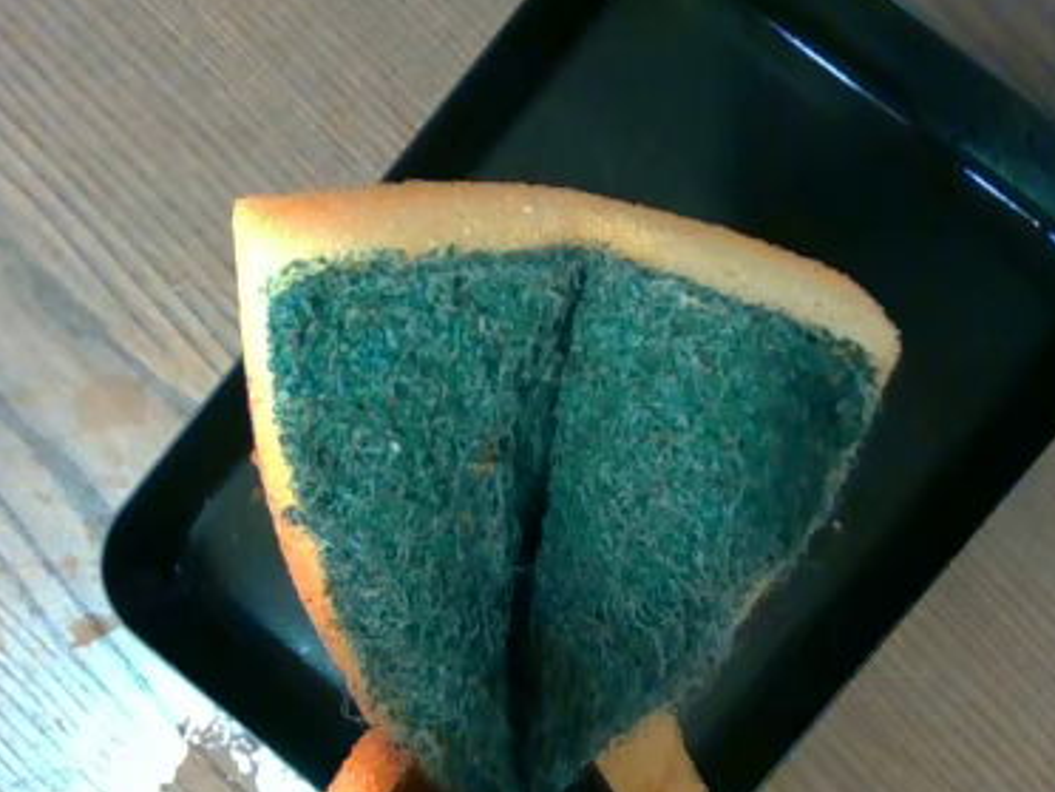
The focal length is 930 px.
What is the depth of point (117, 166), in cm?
30.5
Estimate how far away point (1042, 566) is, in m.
0.283
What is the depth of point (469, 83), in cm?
26.0
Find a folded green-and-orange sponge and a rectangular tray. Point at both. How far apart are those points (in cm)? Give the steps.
Folded green-and-orange sponge: pixel (554, 484), depth ≈ 7.5 cm
Rectangular tray: pixel (951, 256), depth ≈ 28.1 cm
Gap across the image ≈ 14.8 cm
Depth gap = 28.1 - 7.5 = 20.6 cm
Straight-line distance = √(gap across the image² + depth gap²) = √(14.8² + 20.6²) = 25.4 cm
